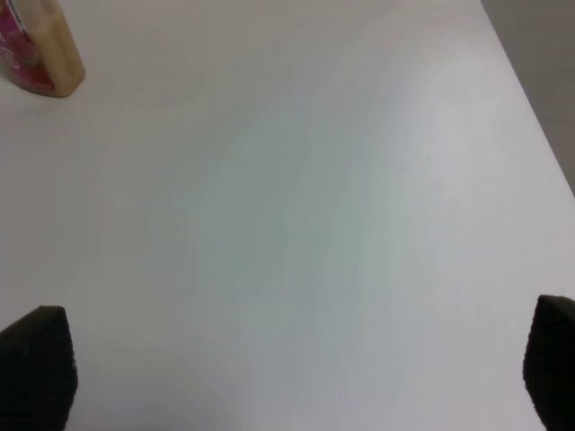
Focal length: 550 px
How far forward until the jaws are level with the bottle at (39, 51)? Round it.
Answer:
About 0.31 meters.
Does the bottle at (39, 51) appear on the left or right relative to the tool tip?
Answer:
Left, that's it.
